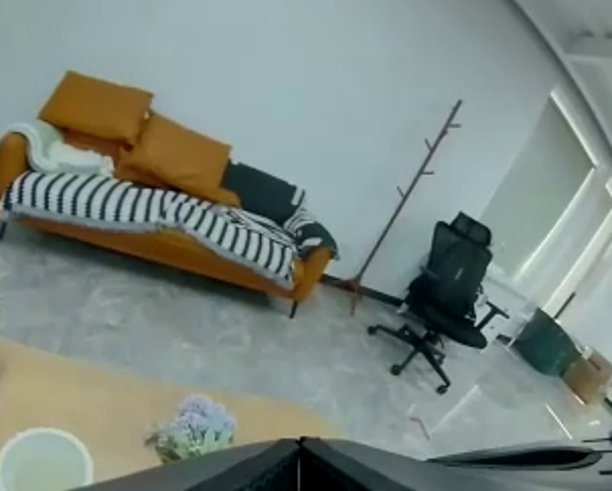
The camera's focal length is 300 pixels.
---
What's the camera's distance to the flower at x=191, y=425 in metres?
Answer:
0.40 m
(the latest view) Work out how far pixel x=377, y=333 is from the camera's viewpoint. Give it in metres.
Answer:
2.15 m
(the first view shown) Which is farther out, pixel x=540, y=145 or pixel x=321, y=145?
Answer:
Pixel x=540, y=145
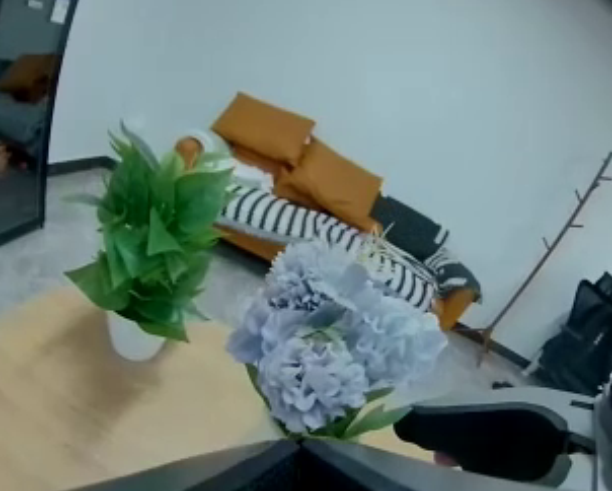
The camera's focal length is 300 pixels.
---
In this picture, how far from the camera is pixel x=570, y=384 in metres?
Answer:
1.26 m
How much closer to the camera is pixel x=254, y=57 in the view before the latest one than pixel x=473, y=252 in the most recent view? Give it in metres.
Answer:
0.30 m
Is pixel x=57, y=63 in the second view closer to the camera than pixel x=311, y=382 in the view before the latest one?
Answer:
Yes
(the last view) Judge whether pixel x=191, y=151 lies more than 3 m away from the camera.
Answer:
No
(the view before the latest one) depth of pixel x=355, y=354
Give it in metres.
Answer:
1.78 m
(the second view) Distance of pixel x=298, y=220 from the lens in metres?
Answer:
1.57 m
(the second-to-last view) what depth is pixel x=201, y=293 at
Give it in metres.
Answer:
1.62 m
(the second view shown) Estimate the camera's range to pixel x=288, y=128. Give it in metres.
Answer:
1.78 m
